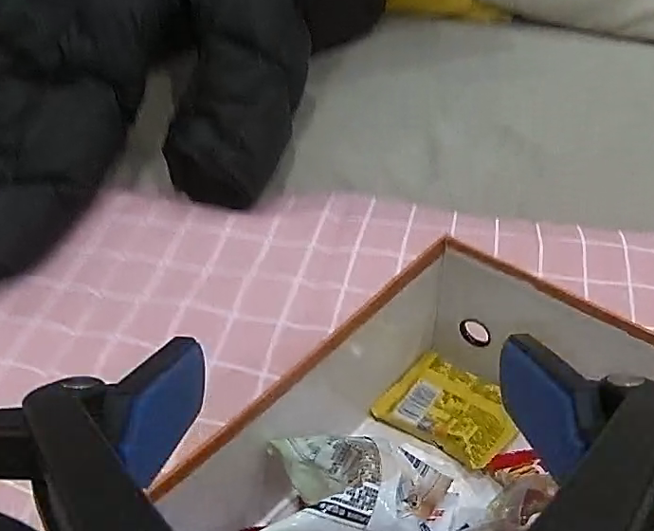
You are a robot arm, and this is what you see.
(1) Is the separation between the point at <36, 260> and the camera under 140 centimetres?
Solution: Yep.
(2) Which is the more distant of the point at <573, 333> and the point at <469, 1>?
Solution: The point at <469, 1> is more distant.
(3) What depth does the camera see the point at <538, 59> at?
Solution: Its depth is about 82.1 centimetres.
